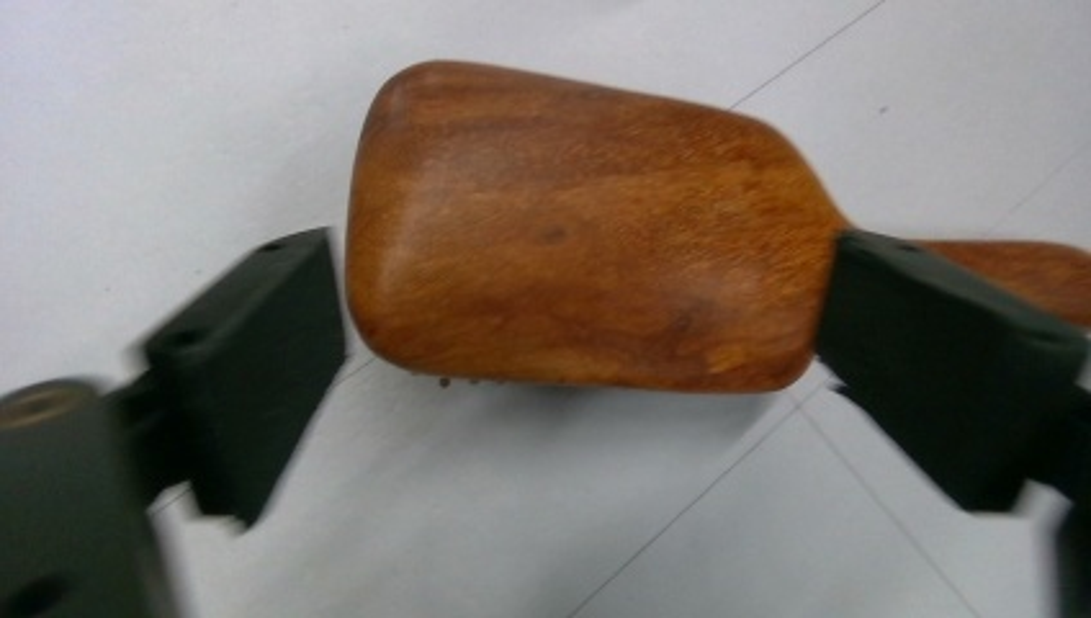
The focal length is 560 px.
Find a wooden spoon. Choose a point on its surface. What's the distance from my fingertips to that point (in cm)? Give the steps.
Where the fingertips would meet: at (570, 285), depth ≈ 10.8 cm
Wooden spoon: at (595, 225), depth ≈ 13.6 cm
Forward = object depth - fingertip depth = 13.6 - 10.8 = 2.8 cm
Right of the fingertips ≈ 0.7 cm
Down from the fingertips ≈ -1.6 cm
Straight-line distance = √(forward² + right² + down²) = √(2.8² + 0.7² + (-1.6)²) = 3.3 cm
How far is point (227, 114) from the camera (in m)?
0.188
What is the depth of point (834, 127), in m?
0.204
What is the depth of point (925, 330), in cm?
7.3
